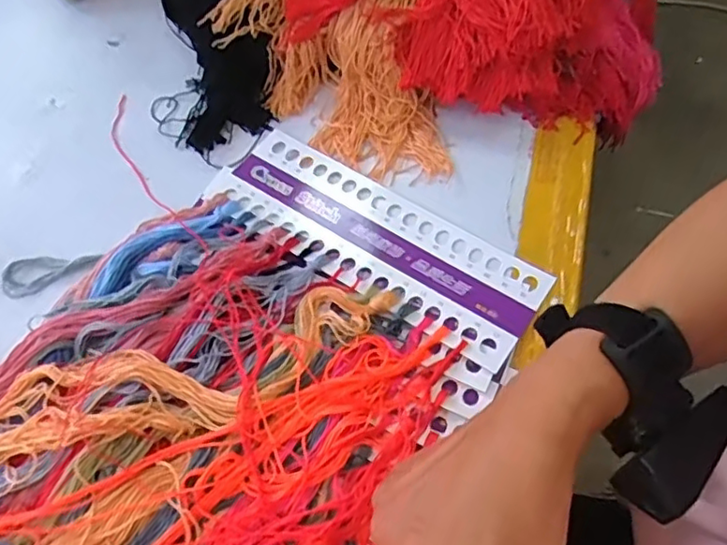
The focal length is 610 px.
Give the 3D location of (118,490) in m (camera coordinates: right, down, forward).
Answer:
(-0.130, 0.116, 0.326)

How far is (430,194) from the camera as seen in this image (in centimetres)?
45.0

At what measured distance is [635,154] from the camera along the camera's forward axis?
1204mm

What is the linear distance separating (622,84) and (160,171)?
37.0 cm

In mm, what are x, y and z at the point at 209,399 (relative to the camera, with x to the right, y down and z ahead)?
(-88, 73, 350)

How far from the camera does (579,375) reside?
266 millimetres

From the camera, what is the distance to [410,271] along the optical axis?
1.360 feet

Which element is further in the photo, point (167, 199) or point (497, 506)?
point (167, 199)

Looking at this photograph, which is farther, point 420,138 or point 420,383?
point 420,138

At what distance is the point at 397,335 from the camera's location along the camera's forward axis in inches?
15.18

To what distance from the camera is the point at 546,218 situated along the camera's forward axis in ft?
1.416

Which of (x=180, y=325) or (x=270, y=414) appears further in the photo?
(x=180, y=325)

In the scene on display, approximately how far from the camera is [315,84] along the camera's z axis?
513 mm

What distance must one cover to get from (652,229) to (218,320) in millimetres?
1123

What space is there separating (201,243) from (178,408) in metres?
0.122

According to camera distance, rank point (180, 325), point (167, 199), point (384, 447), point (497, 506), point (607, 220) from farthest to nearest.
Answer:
point (607, 220) > point (167, 199) > point (180, 325) > point (384, 447) > point (497, 506)

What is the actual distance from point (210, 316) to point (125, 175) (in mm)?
165

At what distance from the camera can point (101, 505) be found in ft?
1.050

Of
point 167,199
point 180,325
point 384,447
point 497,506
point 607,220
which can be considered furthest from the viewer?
point 607,220

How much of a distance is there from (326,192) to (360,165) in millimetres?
37

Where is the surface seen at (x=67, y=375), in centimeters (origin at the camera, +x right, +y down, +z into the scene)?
(-17.5, 6.1, 36.2)

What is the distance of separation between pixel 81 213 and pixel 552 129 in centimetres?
36.7

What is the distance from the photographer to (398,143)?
47.6 cm
